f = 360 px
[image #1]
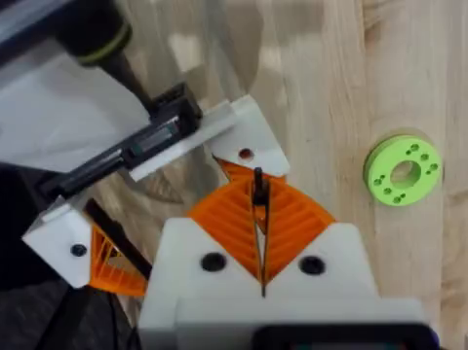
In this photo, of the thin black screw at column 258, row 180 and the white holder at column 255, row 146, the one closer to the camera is the thin black screw.
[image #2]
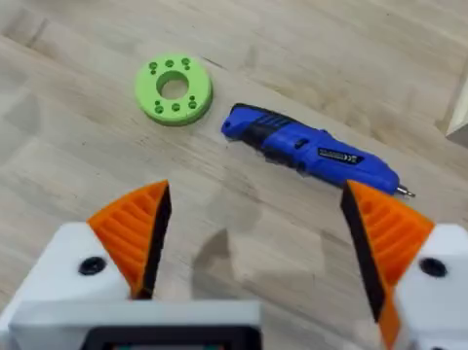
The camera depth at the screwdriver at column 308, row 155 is 381 millimetres.
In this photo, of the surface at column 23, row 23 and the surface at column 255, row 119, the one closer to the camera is the surface at column 255, row 119.
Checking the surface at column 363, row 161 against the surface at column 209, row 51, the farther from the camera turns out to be the surface at column 209, row 51.
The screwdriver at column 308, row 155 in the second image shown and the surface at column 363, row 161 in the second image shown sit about 60 millimetres from each other.
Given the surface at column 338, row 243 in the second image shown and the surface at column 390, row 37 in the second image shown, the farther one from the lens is the surface at column 390, row 37 in the second image shown.
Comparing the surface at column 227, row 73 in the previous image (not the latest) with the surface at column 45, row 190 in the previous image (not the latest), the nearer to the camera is the surface at column 45, row 190 in the previous image (not the latest).
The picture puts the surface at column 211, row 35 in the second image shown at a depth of 462 millimetres.
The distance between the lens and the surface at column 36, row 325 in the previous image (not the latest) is 1738 millimetres.
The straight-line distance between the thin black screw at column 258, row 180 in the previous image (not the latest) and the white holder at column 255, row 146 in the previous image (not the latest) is 50 millimetres.
